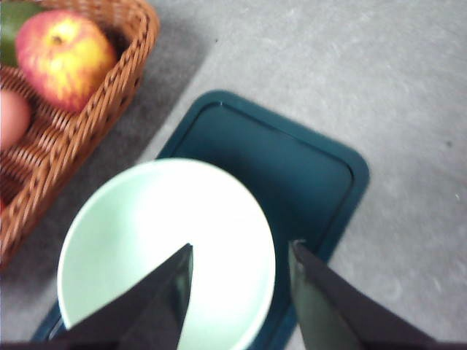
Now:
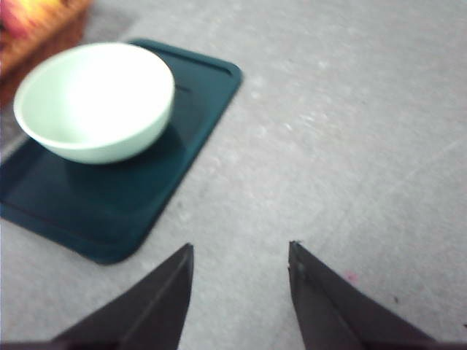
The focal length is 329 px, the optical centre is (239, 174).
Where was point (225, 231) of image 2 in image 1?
out of view
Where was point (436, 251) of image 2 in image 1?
out of view
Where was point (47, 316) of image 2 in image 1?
out of view
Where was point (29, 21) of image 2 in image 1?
[68, 95]
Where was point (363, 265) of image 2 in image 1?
out of view
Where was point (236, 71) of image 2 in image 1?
[361, 171]
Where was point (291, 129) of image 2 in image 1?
[442, 292]
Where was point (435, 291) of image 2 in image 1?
out of view
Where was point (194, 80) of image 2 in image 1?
[296, 178]
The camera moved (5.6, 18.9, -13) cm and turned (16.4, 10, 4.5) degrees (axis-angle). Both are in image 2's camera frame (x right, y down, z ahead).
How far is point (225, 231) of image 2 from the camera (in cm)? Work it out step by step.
Match in image 1: out of view, so can't triangulate
Estimated depth ~ 29.0 cm
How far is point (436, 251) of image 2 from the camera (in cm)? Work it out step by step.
Match in image 1: out of view, so can't triangulate
Estimated depth ~ 28.3 cm
